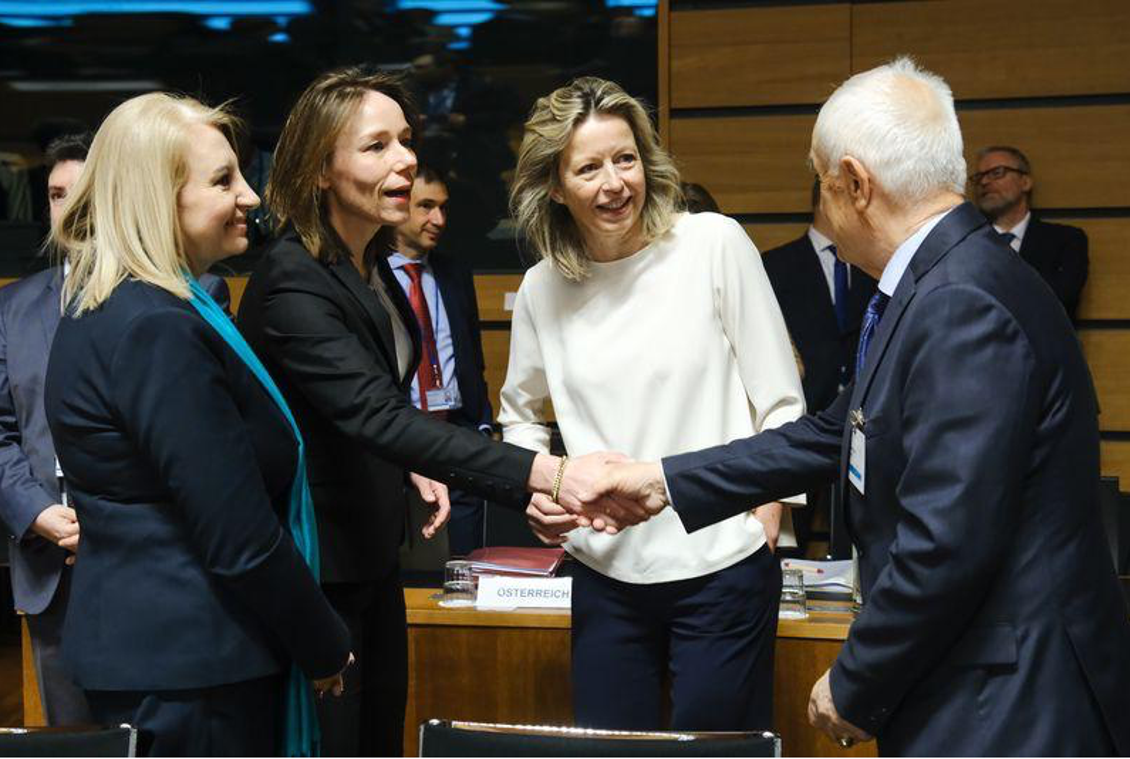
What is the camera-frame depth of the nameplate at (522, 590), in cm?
266.2
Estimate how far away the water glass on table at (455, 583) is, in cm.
272.7
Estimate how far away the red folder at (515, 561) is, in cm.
282.2
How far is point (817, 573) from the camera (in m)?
2.848
